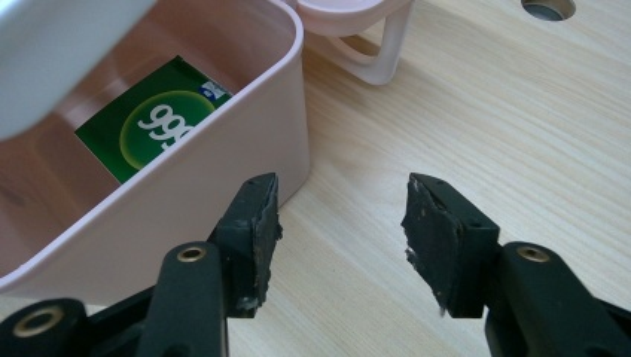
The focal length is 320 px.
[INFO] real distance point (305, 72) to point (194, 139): 19.8cm.
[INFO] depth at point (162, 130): 17.5cm.
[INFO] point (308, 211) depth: 23.3cm.
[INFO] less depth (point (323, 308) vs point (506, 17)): Point (323, 308).
